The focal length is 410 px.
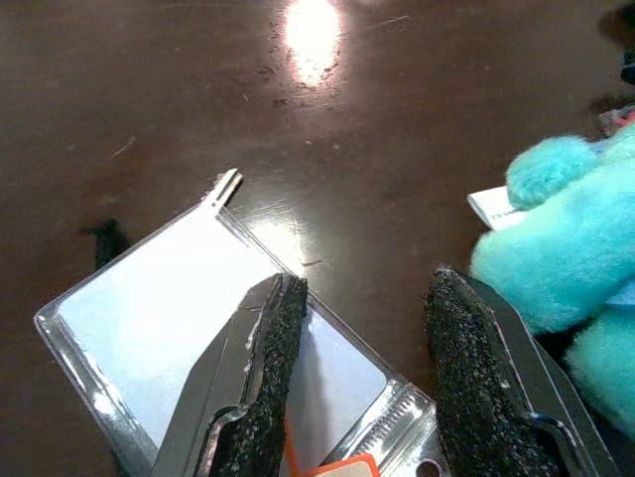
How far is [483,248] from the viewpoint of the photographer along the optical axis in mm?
100

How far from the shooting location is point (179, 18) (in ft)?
0.657

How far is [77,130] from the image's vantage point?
0.161 m

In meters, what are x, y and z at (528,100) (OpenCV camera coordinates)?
(0.085, -0.056, 0.160)

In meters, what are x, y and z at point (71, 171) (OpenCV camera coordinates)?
(-0.093, -0.025, 0.149)

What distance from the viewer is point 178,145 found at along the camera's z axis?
0.155 m

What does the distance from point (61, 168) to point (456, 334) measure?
151 mm

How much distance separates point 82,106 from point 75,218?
61mm

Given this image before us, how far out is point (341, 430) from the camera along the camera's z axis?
4.01 inches

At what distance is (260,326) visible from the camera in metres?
0.079

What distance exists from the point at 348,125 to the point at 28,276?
0.123 metres

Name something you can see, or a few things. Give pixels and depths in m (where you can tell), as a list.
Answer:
- plush (580, 239): 0.084 m
- clear card holder (190, 329)

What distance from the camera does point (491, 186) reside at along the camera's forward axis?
140 millimetres

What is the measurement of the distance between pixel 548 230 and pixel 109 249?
12.6cm

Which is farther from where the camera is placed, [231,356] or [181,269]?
[181,269]

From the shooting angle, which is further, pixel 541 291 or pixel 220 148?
pixel 220 148

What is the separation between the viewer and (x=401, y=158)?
0.488 ft

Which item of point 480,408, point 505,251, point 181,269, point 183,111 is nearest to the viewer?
point 480,408
